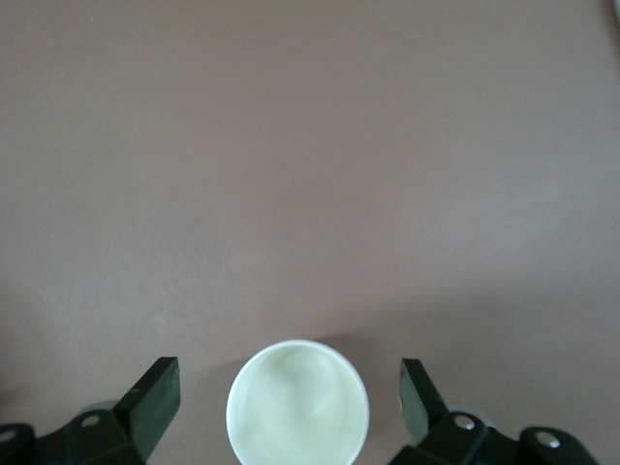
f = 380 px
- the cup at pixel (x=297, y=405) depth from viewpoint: 27.9 centimetres
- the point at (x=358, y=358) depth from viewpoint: 29.0 centimetres
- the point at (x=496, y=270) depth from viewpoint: 30.4 centimetres
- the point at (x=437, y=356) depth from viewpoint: 29.1 centimetres
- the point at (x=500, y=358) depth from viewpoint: 29.2 centimetres
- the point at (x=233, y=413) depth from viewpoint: 20.3 centimetres
